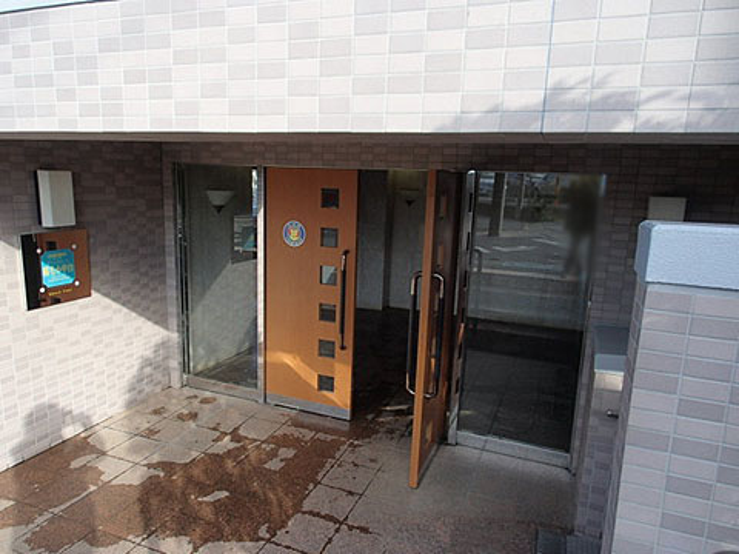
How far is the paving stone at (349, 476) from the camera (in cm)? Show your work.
Edge pixels: (322, 478), (373, 478)
Real size ≈ 33.8 cm
Apparent size = 373 − 322 = 51 px
Focal length ≈ 530 px
Distance = focal length × real size / apparent size = 530 × 33.8 / 51 = 351.3 cm
